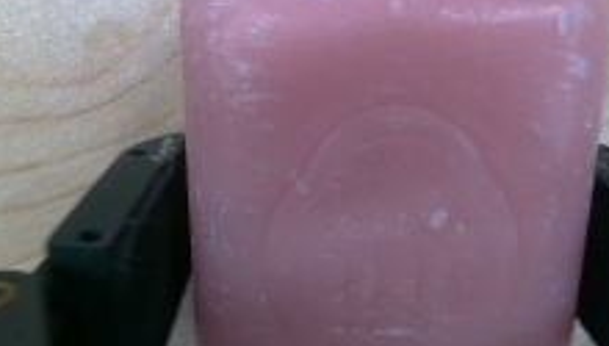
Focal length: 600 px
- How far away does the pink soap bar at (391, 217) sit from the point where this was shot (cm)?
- Roughly 7.0 centimetres.
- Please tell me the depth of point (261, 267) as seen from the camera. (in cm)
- Estimated at 7.3 centimetres.
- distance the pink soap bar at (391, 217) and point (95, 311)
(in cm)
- Just about 3.5 centimetres.
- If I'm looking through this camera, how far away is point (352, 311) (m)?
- 0.073 metres from the camera.
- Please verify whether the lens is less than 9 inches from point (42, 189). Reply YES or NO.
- YES
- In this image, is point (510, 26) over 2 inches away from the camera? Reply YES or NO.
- YES
